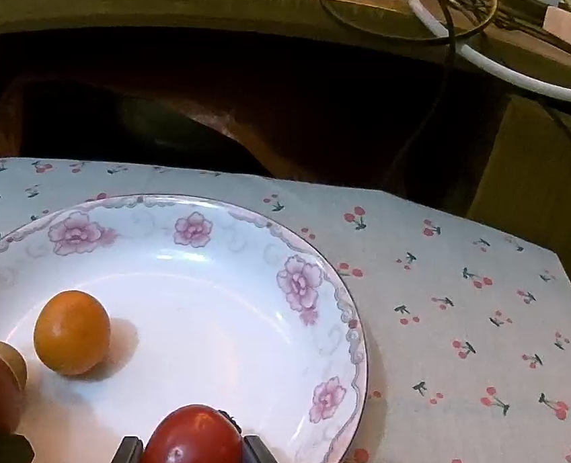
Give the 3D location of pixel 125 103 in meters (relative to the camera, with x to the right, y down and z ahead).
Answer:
(-0.135, -0.117, 0.413)

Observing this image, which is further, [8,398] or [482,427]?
[482,427]

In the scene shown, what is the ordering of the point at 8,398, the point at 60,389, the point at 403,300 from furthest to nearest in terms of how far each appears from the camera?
the point at 403,300 → the point at 60,389 → the point at 8,398

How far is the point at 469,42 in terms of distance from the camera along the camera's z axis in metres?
0.25

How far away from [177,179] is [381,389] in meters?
0.19

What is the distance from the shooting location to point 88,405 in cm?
18.0

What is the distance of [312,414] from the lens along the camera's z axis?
174 millimetres

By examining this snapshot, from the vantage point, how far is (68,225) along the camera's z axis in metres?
0.23

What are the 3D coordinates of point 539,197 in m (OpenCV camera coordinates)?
(0.171, -0.029, 0.304)

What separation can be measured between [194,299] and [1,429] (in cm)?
11.2

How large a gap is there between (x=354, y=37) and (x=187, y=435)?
0.22m

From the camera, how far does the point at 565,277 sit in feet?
0.96

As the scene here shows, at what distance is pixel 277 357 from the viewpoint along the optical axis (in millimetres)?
204

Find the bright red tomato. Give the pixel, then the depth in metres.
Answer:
(190,457), 0.123 metres

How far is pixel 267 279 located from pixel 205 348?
0.145ft

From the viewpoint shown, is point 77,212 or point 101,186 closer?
point 77,212

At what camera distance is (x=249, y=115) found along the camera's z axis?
0.35 meters

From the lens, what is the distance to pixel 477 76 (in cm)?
31.5
